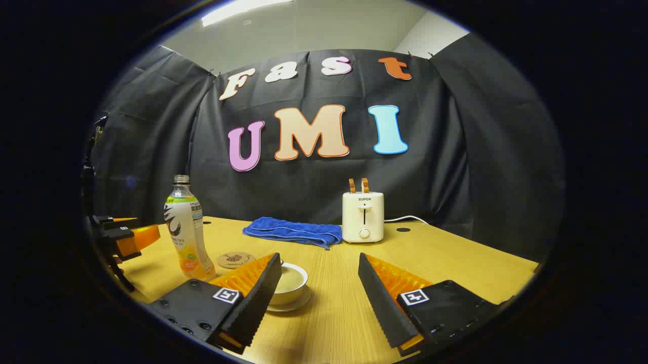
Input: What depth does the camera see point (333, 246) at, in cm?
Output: Approximately 43.2 cm.
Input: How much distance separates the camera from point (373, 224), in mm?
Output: Maybe 434 mm.
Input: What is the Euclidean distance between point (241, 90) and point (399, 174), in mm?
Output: Around 1330 mm, point to point.
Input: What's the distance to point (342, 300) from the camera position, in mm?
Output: Roughly 184 mm from the viewpoint.
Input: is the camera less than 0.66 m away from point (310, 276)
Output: yes
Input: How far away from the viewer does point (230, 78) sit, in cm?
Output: Close to 103.7 cm.
